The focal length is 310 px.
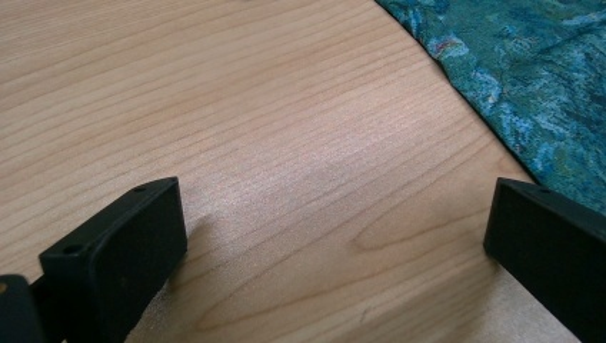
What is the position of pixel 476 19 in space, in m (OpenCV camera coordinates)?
(0.078, -0.069, 0.138)

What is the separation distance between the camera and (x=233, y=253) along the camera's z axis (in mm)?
94

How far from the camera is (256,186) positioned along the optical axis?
0.104 metres

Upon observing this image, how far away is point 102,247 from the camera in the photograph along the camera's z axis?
2.19 inches

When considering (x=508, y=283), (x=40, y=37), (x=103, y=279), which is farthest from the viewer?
(x=40, y=37)

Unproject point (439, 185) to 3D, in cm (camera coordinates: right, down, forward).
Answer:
(4.6, 0.4, 10.5)

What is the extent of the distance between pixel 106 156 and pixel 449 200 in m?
0.119

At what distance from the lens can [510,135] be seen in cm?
11.2

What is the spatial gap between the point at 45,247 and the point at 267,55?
0.341ft

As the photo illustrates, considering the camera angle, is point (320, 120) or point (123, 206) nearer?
point (123, 206)

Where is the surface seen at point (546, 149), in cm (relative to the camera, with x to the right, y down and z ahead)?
(8.6, -0.8, 10.9)

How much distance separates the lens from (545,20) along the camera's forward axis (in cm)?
14.0

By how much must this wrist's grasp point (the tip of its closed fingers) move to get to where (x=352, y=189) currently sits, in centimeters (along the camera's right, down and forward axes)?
(0.7, -0.2, -1.0)

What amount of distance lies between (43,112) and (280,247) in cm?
10.6

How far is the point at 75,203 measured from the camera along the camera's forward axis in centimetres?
10.1

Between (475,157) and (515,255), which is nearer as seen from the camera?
(515,255)

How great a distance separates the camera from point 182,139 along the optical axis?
113 millimetres

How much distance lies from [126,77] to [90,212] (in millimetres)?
58

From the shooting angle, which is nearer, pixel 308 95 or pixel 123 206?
pixel 123 206

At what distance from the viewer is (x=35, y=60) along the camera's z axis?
0.130 m

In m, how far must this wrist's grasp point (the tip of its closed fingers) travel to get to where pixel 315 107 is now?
0.033

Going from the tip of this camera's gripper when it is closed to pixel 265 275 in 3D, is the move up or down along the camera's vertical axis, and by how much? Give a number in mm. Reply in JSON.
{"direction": "down", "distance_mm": 23}

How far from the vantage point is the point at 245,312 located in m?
0.087

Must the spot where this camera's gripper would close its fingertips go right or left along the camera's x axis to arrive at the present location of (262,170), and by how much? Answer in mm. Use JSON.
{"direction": "left", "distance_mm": 24}

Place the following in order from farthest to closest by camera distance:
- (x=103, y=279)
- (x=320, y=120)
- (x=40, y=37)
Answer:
(x=40, y=37) > (x=320, y=120) > (x=103, y=279)

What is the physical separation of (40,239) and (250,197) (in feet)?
0.217

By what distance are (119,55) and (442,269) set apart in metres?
0.149
